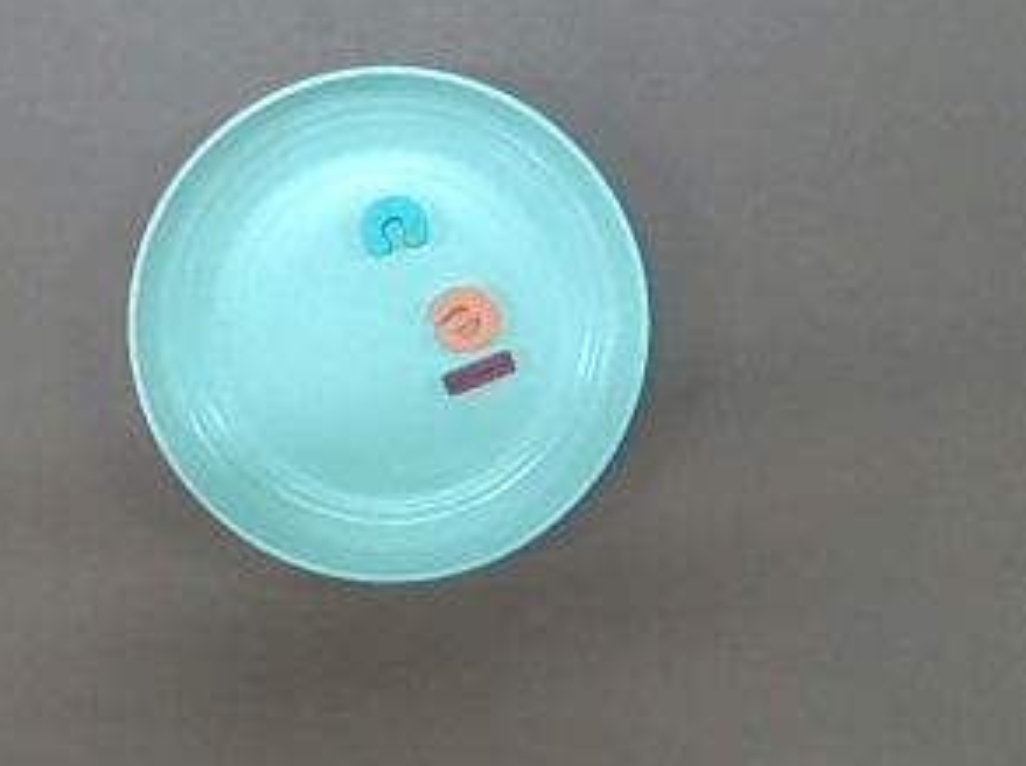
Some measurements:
The green plate at <379, 442> measures 196 mm across.
In camera coordinates, the green plate at <379, 442> has a depth of 542 mm.
